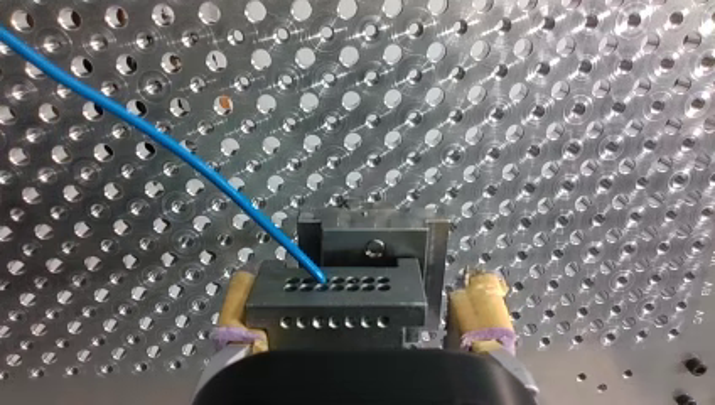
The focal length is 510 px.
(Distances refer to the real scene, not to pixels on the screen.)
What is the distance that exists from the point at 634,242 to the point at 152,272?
0.27 m

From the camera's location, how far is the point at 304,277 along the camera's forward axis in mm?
147

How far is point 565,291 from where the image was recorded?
0.996ft

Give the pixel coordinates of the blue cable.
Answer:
(169, 144)

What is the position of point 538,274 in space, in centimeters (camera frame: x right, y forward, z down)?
(10.5, 29.8, 3.4)

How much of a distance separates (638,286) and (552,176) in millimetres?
94

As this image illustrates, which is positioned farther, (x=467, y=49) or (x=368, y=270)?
(x=467, y=49)

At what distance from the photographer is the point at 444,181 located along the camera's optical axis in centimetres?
27.1

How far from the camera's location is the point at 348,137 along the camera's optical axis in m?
0.26

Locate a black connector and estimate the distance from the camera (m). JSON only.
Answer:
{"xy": [338, 307], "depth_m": 0.133}

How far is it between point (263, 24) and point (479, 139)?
0.12 metres

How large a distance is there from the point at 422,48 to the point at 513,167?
0.265ft

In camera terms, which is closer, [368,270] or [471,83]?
[368,270]

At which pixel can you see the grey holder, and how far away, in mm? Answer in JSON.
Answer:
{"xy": [403, 240], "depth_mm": 155}

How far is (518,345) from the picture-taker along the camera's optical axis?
1.047 ft

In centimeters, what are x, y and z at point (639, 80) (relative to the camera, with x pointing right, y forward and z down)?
(14.0, 25.5, -6.8)

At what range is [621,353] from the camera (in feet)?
1.06

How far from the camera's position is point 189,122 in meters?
0.25

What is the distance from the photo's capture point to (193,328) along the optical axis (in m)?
0.29

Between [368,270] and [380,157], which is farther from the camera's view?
[380,157]
